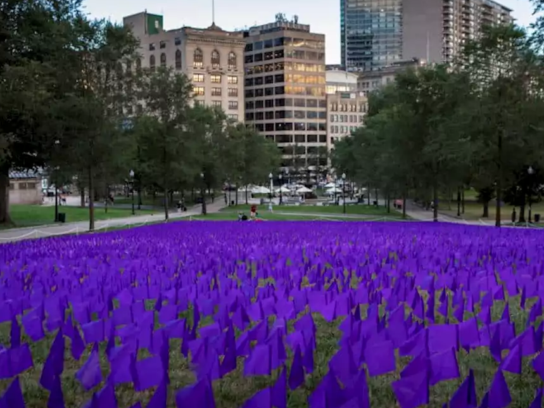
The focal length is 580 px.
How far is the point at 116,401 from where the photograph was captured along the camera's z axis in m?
4.71

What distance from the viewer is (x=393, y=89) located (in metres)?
69.9

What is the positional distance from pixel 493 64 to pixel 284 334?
3175 cm

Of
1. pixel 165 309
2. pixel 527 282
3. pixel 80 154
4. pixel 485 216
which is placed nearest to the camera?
pixel 165 309

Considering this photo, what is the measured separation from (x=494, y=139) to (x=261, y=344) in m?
33.7

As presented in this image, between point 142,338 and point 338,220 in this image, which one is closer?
point 142,338

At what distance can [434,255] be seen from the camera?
14.1 metres

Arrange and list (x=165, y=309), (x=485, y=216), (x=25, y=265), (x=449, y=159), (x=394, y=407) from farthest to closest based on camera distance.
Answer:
1. (x=485, y=216)
2. (x=449, y=159)
3. (x=25, y=265)
4. (x=165, y=309)
5. (x=394, y=407)

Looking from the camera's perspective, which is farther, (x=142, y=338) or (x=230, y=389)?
(x=142, y=338)

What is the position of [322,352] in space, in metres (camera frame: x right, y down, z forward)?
(0.58, 1.71, 6.64)

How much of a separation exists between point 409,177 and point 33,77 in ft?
105

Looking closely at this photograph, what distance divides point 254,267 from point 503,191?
47.7m

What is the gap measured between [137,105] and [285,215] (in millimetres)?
19968

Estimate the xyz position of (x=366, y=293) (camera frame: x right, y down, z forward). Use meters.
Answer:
(1.57, 1.46, 9.47)

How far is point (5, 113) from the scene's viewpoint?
29.2m

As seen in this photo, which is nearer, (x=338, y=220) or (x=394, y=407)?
(x=394, y=407)

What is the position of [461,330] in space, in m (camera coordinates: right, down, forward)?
(2.11, 1.41, 6.35)

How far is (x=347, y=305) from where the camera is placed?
864 cm

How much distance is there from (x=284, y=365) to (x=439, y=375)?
1436mm

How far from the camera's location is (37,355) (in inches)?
273

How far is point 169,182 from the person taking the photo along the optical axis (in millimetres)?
56329

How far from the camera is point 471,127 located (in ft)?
111

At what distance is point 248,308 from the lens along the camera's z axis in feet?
26.3
